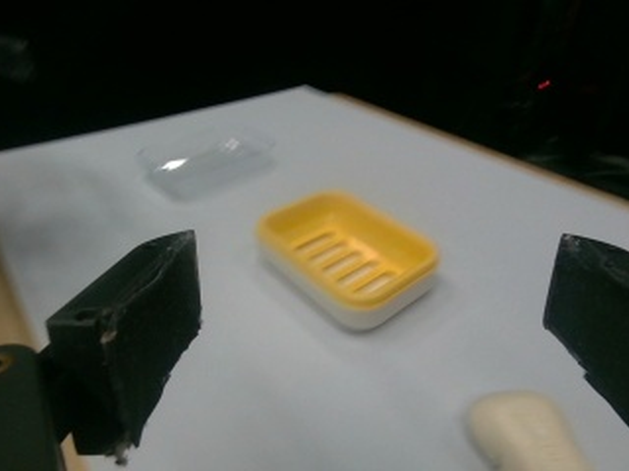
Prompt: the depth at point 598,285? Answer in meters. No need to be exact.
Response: Somewhere near 0.07 meters.

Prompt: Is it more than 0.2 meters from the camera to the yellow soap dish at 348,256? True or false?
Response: True

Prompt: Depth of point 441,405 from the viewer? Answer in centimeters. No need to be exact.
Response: Point 441,405 sits about 25 centimeters away.

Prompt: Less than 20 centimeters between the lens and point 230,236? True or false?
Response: False

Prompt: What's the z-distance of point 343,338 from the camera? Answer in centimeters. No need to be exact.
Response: Maybe 29 centimeters.

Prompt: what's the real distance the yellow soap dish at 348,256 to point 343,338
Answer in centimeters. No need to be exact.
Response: 8 centimeters or so.

